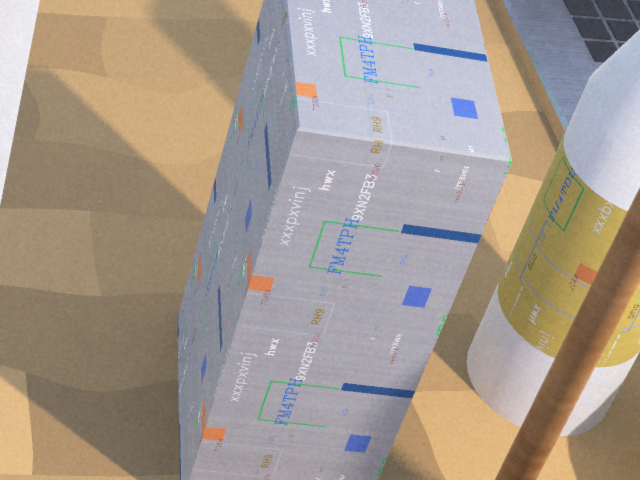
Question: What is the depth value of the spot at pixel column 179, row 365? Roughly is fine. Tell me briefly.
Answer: I'd say 25 in.

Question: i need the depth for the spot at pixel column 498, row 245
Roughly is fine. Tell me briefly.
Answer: Approximately 29 in.

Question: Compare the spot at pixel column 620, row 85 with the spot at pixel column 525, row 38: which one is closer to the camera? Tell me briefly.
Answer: The spot at pixel column 620, row 85, by the look of it.

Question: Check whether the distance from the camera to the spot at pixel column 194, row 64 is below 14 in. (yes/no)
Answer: no

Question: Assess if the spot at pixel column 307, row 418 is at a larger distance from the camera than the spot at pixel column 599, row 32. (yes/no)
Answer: no

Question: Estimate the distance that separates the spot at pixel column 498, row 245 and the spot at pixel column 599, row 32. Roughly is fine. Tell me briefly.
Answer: Roughly 7 in in a straight line.

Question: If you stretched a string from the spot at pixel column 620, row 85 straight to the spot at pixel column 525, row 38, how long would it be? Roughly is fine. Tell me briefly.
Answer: Estimated: 11 in.

